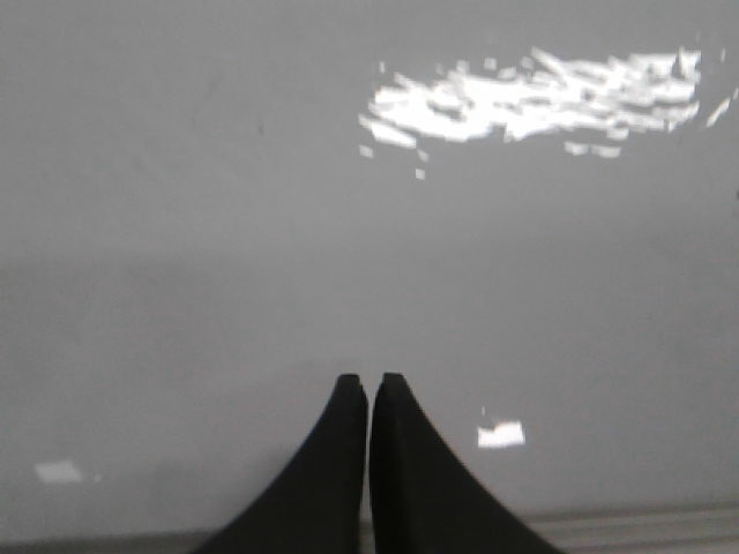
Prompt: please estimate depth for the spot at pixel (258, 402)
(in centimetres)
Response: 14.7 centimetres

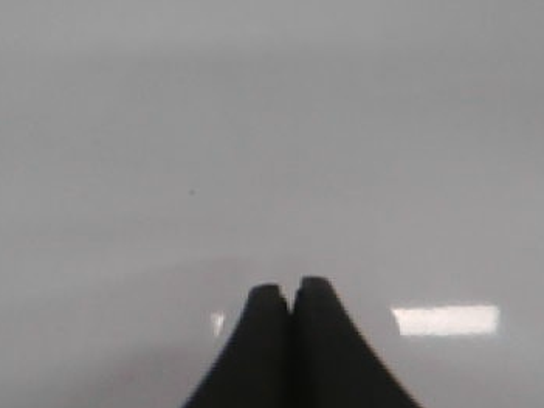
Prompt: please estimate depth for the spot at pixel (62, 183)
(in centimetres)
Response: 16.6 centimetres

